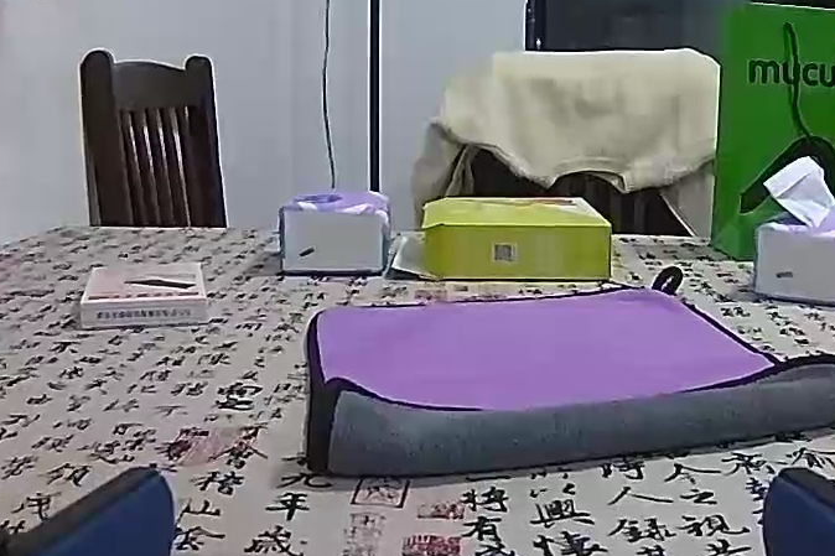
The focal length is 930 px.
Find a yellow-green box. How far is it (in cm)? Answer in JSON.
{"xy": [472, 235], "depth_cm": 82.4}
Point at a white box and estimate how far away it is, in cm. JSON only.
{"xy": [341, 230], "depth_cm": 83.7}
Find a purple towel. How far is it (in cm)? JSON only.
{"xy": [616, 342], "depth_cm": 61.5}
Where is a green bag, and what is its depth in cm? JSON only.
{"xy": [802, 73], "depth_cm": 90.6}
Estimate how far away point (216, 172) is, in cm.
157.3
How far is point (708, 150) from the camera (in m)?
1.74
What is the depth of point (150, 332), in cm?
63.0
